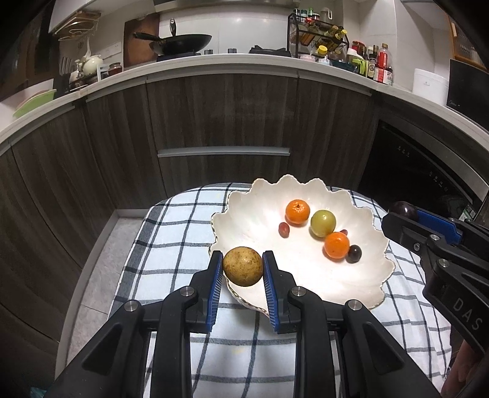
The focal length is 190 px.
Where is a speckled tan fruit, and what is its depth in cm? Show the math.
Pixel: (241, 264)
Edges: (243, 246), (243, 286)
Span in the image = 286 − 246 = 40 px
True span ≈ 2.5 cm
Distance = focal length × true span ÷ span in the image = 190 × 2.5 ÷ 40 = 11.9 cm
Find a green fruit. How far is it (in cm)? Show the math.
Pixel: (323, 221)
Edges: (323, 209), (323, 237)
Span in the image = 237 − 209 = 28 px
True span ≈ 4.8 cm
Distance = focal length × true span ÷ span in the image = 190 × 4.8 ÷ 28 = 32.6 cm
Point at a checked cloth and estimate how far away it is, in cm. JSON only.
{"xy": [241, 359], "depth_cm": 17.6}
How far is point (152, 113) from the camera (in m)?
0.636
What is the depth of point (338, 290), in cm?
23.8
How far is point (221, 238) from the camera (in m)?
0.266
